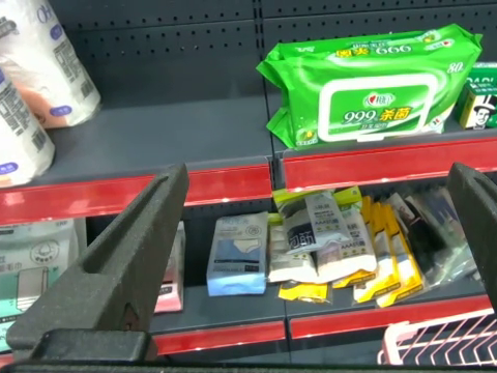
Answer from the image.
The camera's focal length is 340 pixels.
> Not the length, the width: how wide is the green wipes pack at pixel column 370, row 87 (mm)?
109
> depth check: the bagged roll at pixel column 27, row 41 vs the white toilet paper pack at pixel column 25, row 254, which is farther
white toilet paper pack
> Please estimate the real-world length of the green wipes pack at pixel column 370, row 87, taking its longest visible dimension. [mm]
188
